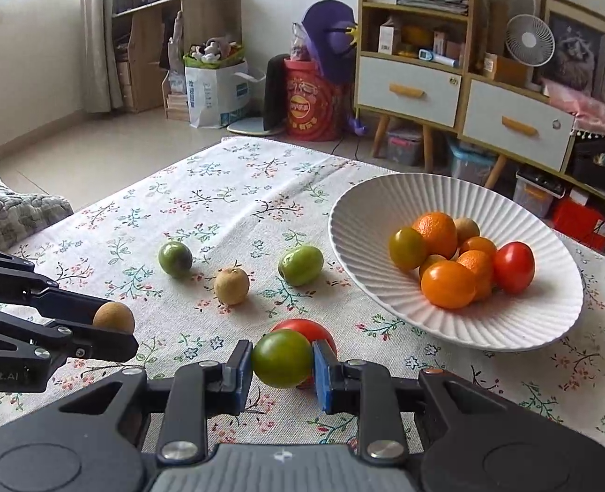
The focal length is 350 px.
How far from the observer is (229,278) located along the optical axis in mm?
235

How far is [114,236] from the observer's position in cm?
30.9

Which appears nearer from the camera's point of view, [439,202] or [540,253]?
[540,253]

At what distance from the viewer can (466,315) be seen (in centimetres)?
20.9

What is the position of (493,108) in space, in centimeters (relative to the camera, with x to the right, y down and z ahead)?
(59.8, -43.5, 91.3)

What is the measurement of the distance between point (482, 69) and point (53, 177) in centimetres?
172.4

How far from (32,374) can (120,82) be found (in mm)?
2312

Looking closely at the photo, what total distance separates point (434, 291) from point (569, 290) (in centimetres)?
11.6

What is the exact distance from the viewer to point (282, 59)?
4.197 ft

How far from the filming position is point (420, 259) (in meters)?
0.239

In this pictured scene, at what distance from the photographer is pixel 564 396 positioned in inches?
6.91

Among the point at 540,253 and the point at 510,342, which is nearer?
the point at 510,342

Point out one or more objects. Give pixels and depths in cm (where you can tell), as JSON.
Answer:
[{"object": "red tomato", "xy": [308, 328]}, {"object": "brown fruit", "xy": [113, 316], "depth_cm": 16.9}, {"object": "green tomato", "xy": [282, 358], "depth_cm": 12.5}]

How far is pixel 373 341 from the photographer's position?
0.718 feet

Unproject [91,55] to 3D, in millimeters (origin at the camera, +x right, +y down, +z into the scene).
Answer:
(-1269, -1207, 1623)

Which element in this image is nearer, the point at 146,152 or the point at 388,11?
the point at 388,11

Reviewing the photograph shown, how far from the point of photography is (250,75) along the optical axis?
153.9 cm

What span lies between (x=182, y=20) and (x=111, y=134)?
0.724 meters
